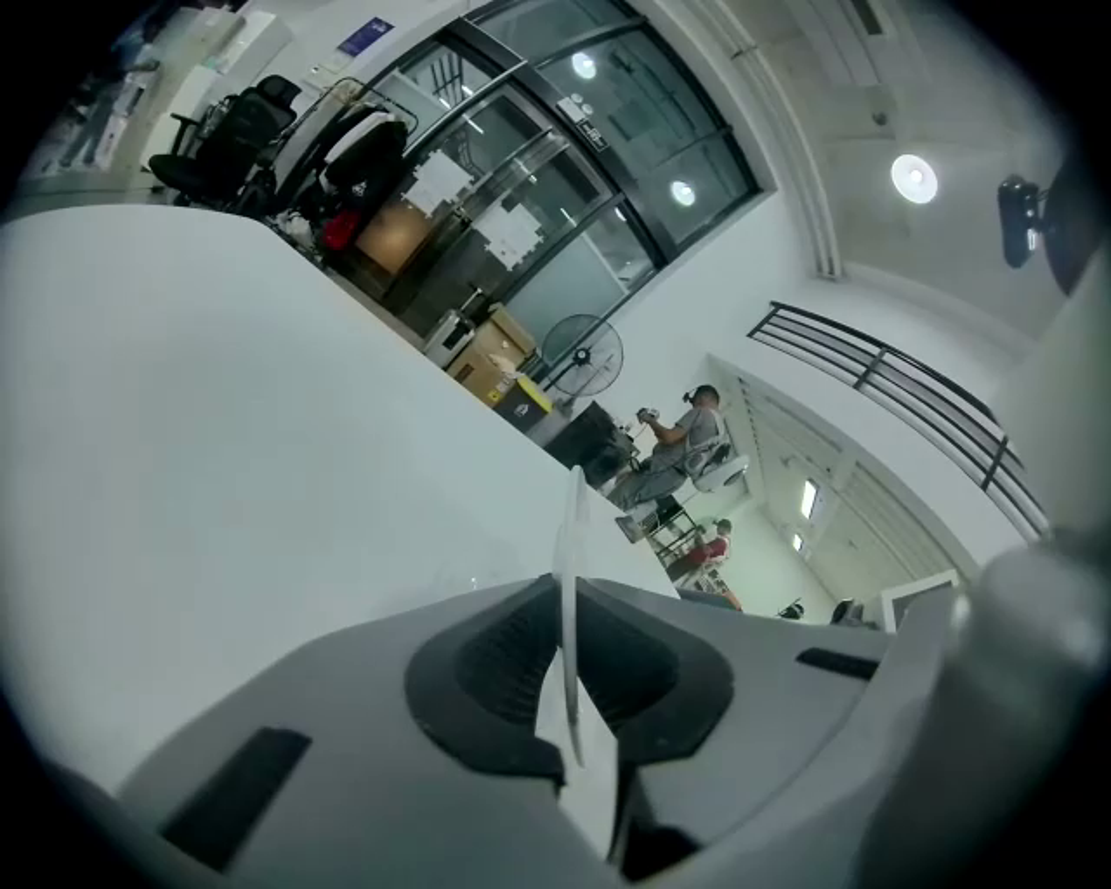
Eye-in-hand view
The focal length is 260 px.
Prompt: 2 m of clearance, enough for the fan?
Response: yep

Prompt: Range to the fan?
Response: about 2.76 m

